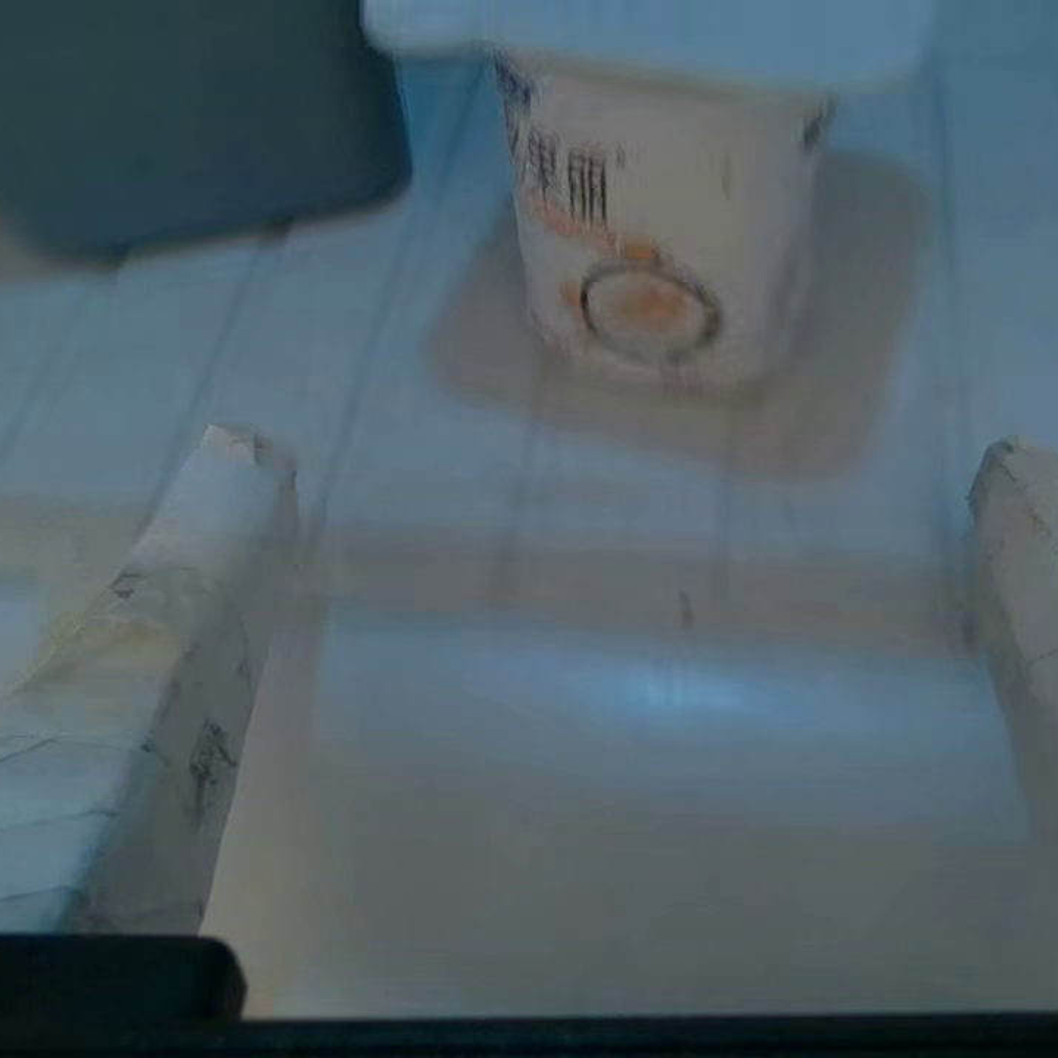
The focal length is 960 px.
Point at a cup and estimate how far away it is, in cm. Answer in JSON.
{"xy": [663, 221], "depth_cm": 12.9}
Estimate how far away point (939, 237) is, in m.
0.164
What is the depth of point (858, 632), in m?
0.127
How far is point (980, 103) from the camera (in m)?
0.183
